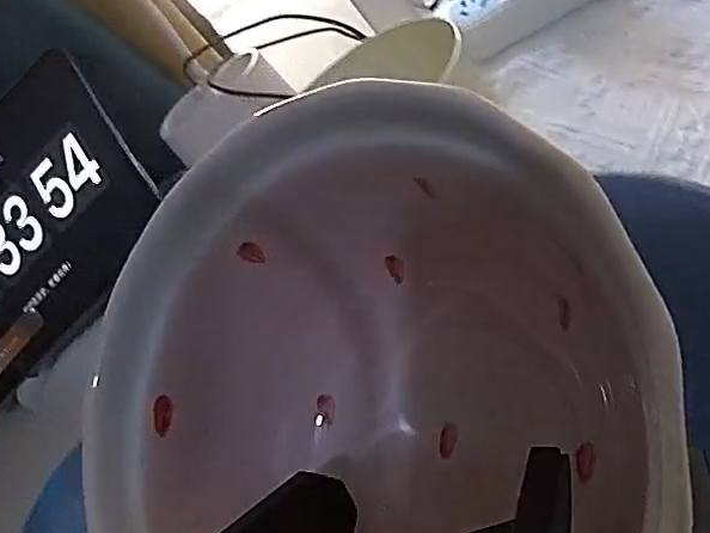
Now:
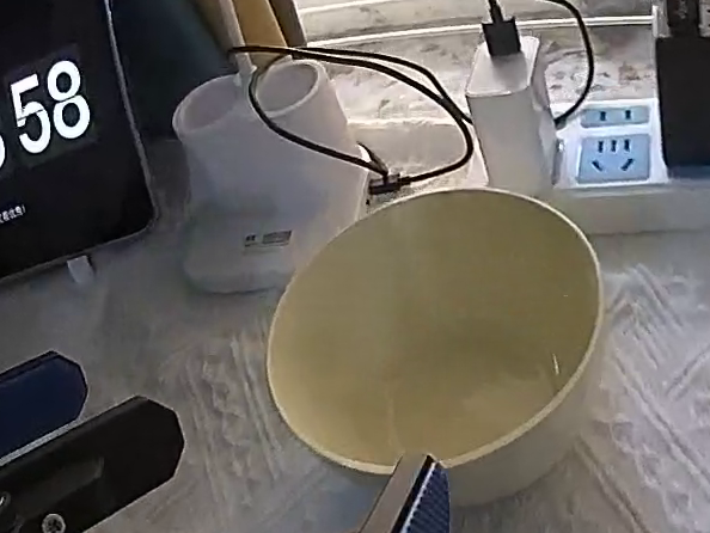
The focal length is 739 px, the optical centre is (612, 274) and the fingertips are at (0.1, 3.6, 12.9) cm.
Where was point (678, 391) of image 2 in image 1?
[564, 105]
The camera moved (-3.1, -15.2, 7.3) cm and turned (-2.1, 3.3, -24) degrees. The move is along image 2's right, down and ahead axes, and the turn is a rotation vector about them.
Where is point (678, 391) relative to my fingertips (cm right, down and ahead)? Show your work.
Same point in image 1: (564, 105)
Lens distortion: small
Corrected for the turn = (564, 105) rotated by (2.1, -3.3, 24) degrees = (601, 63)
Disparity in y = 63 - 391 = -328 px
Pixels from centre = 63 - 274 = -211 px
Depth = (focal length × move down - pixels from centre × move ahead) / disparity = (739 × (-15.2) - (-211) × 7.3) / (-328) = (-11232.8 - (-1540.3)) / (-328) = -9692.5 / (-328) = 29.6 cm
Right of the camera = (x - centre x) × depth / focal length = (678 - 612) × 29.6 / 739 = 2.6 cm
Down from the camera = (y - centre y) × depth / focal length = (391 - 274) × 29.6 / 739 = 4.7 cm
From the fingertips = (right, down, depth) - fingertips = (2.6, 4.7, 29.6) - (0.1, 3.6, 12.9) = (2.5, 1.1, 16.7) cm
Between the fingers? no
